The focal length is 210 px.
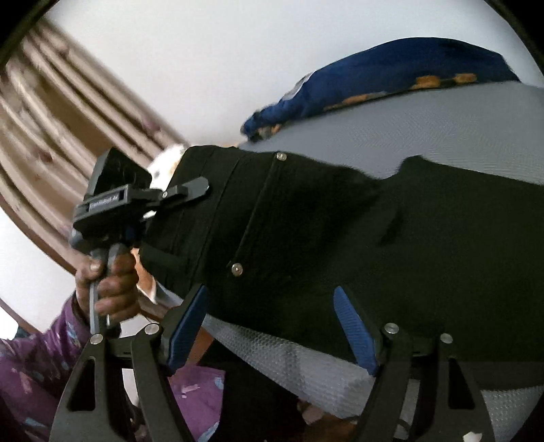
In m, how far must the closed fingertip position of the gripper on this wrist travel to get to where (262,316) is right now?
0.064

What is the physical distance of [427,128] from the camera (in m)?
0.216

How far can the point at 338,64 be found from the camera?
0.340 metres

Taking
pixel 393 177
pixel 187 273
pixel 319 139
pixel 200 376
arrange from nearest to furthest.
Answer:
1. pixel 187 273
2. pixel 393 177
3. pixel 200 376
4. pixel 319 139

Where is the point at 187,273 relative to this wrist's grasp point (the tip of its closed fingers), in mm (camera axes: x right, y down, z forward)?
(-69, -1, 30)

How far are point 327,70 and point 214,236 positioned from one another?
0.458m

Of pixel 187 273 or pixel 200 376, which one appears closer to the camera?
pixel 187 273

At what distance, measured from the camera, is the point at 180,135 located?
0.954 meters

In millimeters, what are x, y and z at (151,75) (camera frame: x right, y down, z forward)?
(-522, -679, 617)

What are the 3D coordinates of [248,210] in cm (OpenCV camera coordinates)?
(-1.7, -1.5, 16.1)

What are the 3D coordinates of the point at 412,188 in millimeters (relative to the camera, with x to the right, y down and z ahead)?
(140, -41, 168)

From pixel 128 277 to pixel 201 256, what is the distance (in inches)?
3.54

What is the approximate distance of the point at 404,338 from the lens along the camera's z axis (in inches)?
2.38

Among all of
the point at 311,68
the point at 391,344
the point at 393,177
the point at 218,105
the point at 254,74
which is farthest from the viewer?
the point at 218,105

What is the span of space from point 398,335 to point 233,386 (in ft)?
0.806

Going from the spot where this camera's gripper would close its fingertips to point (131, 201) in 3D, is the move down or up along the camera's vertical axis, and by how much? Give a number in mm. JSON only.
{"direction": "up", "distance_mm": 58}

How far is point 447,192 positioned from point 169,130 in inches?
46.67

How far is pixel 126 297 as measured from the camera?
0.539ft

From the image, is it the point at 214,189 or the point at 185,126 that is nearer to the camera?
the point at 214,189

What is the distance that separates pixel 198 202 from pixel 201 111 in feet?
2.618

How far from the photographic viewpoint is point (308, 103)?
1.474 ft

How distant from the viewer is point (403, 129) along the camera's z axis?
0.249 metres

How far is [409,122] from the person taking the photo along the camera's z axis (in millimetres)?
248

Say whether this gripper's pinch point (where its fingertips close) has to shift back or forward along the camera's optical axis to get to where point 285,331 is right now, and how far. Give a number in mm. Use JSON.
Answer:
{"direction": "forward", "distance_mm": 44}

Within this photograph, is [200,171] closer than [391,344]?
No

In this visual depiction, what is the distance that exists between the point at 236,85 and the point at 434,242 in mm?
726

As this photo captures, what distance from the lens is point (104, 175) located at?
16.1 cm
